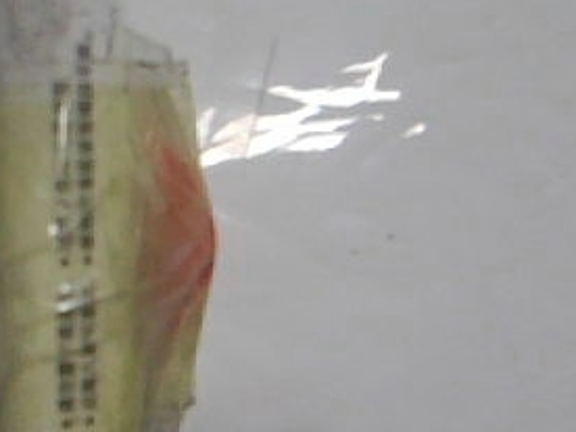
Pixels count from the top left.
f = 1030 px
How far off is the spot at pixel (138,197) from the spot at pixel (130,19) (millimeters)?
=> 29 millimeters.
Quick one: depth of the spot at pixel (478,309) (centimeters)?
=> 14.6 centimeters.
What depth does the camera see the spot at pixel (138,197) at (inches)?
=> 4.3 inches.
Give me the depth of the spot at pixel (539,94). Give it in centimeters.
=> 14.5 centimeters.
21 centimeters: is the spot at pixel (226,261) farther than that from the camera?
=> No.
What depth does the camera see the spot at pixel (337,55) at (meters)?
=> 0.136 meters.
